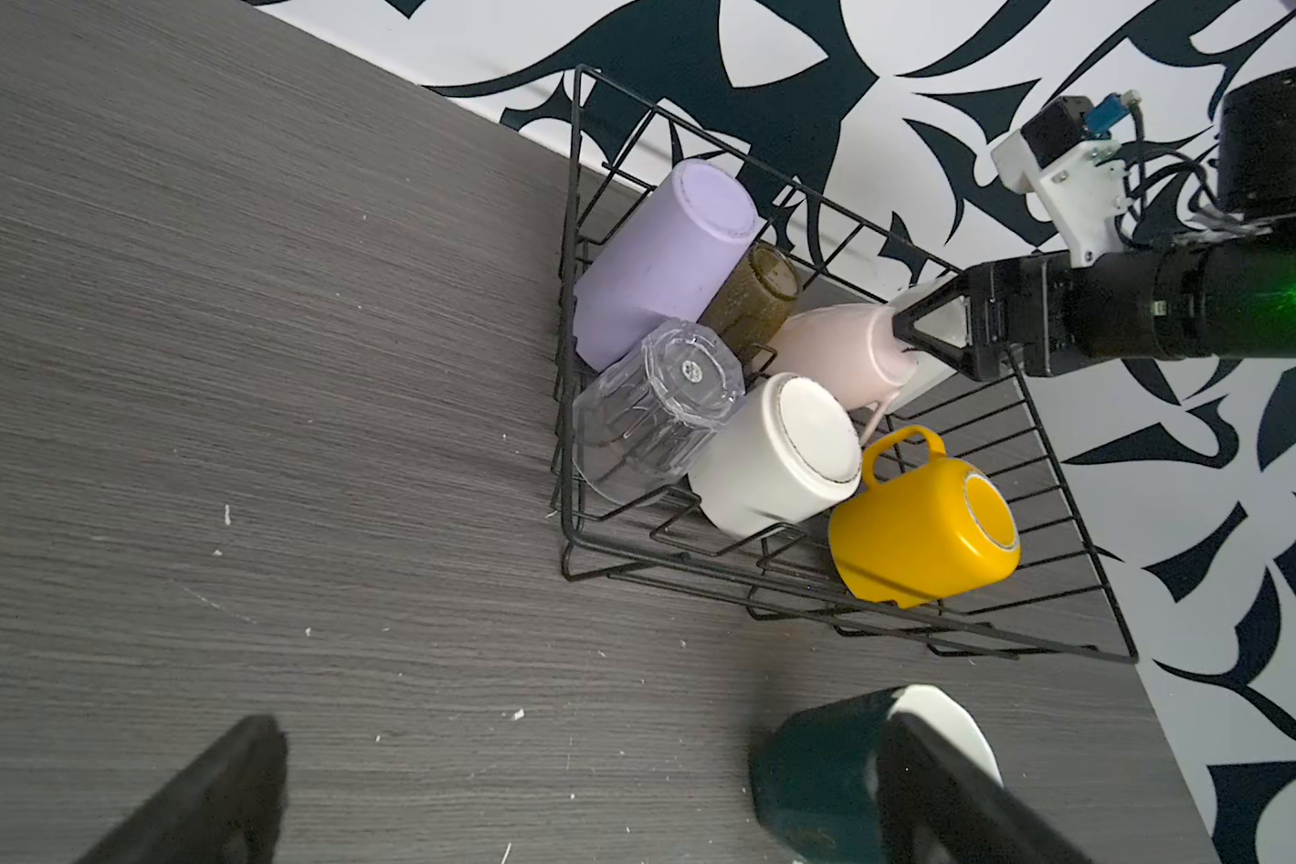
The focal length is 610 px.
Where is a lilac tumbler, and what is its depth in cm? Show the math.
Location: (658, 273)
Edge pixels: (612, 235), (706, 305)
Span in the image = √((706 - 612)² + (305 - 235)²) = 117 px
Actual span ≈ 7.1 cm
Depth = focal length · actual span / span in the image = 610 · 7.1 / 117 = 37.0 cm
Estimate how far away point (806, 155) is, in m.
0.630
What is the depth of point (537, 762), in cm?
32.2
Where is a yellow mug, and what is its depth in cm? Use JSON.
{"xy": [926, 539], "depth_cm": 40.1}
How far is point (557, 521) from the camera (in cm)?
39.3
